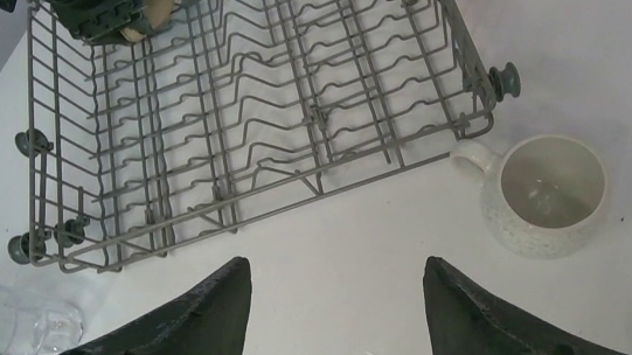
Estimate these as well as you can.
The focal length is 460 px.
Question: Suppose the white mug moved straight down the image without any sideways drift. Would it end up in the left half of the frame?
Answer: no

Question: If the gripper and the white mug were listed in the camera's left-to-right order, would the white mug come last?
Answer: yes

